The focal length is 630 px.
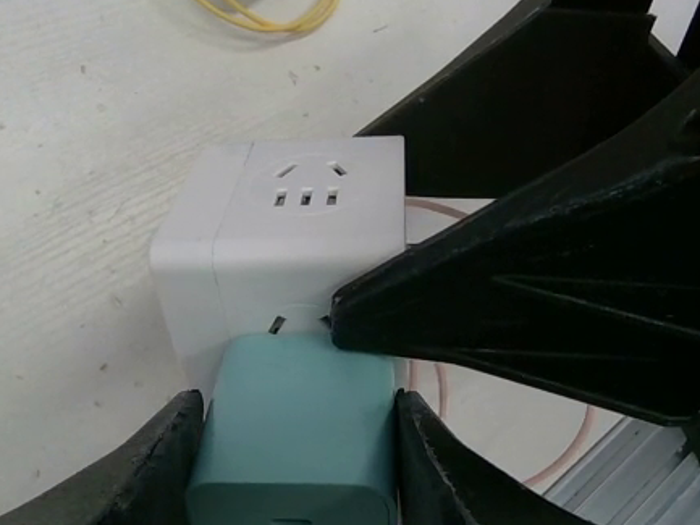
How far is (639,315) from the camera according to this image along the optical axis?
4.92 inches

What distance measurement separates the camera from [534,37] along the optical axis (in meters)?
0.17

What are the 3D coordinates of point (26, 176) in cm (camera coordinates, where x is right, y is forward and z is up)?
(-13.8, 26.6, 3.6)

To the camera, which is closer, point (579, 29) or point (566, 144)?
point (579, 29)

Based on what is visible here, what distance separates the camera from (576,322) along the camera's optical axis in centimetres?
13.0

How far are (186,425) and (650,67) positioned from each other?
0.471 feet

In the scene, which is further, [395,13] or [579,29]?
[395,13]

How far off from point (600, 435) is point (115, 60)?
0.34 m

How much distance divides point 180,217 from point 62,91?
16.7 cm

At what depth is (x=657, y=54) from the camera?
163 millimetres

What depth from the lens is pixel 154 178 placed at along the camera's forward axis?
0.29 meters

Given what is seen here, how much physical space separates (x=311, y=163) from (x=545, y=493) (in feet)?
0.90

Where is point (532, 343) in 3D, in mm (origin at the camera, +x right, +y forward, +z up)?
(39, 136, -18)

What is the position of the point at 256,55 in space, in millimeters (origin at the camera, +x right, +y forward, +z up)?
(-47, 320, 103)

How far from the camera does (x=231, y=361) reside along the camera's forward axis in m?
0.14

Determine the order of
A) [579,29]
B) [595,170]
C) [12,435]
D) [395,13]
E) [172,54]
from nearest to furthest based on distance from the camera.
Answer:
[595,170] → [579,29] → [12,435] → [172,54] → [395,13]

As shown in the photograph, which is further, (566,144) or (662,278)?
(566,144)

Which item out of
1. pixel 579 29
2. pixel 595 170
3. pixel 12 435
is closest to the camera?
pixel 595 170

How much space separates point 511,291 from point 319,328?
46 millimetres

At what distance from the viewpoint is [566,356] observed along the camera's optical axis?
136mm

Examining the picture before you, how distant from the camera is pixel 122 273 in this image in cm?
27.7

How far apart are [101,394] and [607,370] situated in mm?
211

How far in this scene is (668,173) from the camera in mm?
102
